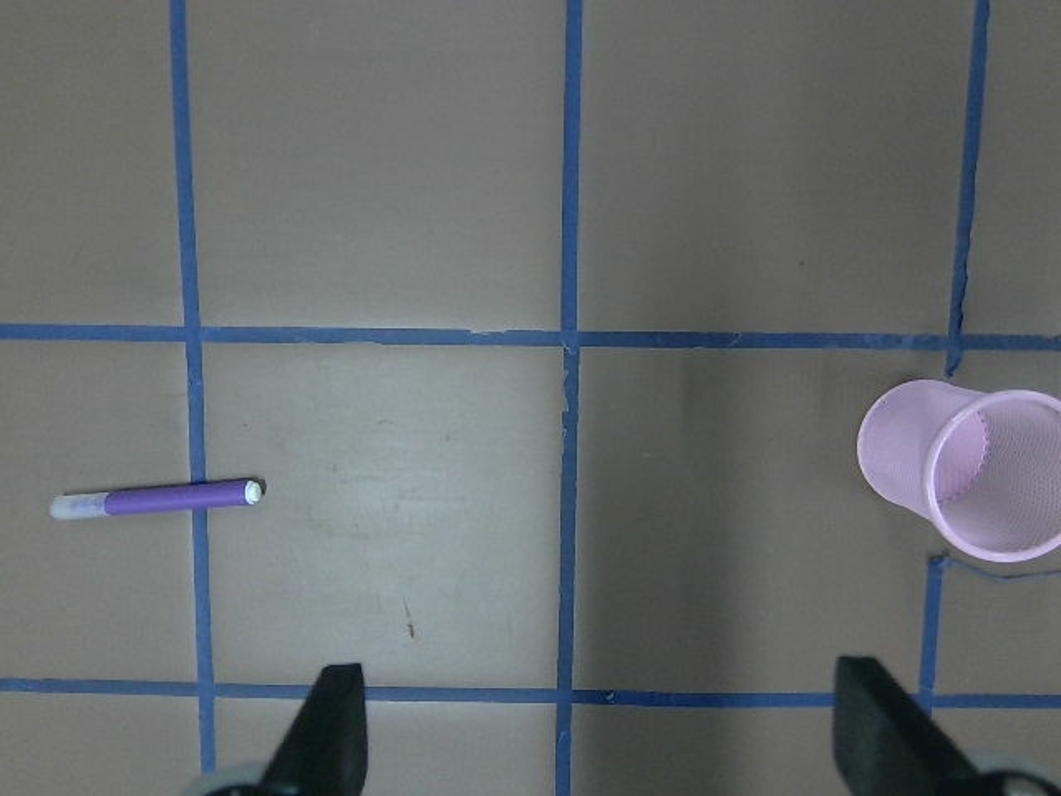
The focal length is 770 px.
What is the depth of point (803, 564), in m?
0.50
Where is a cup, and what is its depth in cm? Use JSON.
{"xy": [964, 456], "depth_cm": 48.9}
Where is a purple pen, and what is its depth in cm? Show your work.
Pixel: (222, 493)
Endpoints: (51, 508), (263, 491)
Apparent size = √((263 − 51)² + (508 − 491)²) = 213 px
Physical size ≈ 13.8 cm
Depth = focal length × physical size ÷ apparent size = 770 × 13.8 ÷ 213 = 49.9 cm
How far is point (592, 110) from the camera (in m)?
0.47
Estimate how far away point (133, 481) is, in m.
0.50
